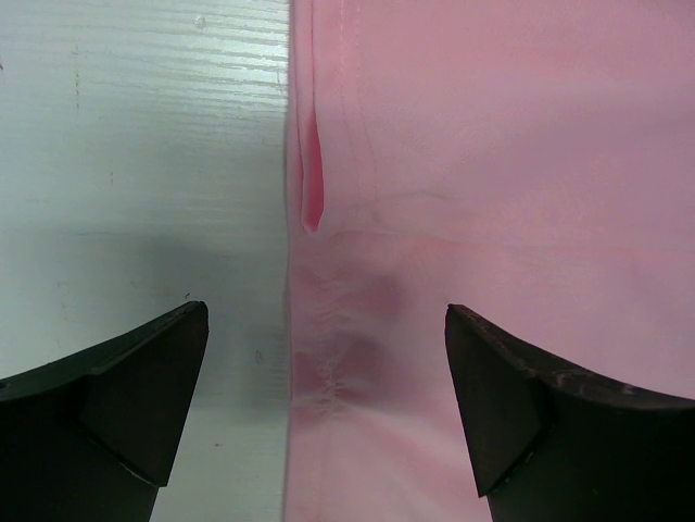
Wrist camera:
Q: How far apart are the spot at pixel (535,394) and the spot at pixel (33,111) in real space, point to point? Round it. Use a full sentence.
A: The spot at pixel (535,394) and the spot at pixel (33,111) sit about 0.18 metres from each other.
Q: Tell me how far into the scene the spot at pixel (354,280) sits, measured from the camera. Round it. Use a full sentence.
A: From where the picture was taken, the spot at pixel (354,280) is about 0.19 metres away.
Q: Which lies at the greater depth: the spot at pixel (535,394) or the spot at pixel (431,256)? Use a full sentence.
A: Ranking the spot at pixel (535,394) and the spot at pixel (431,256) by depth, the farther comes out as the spot at pixel (431,256).
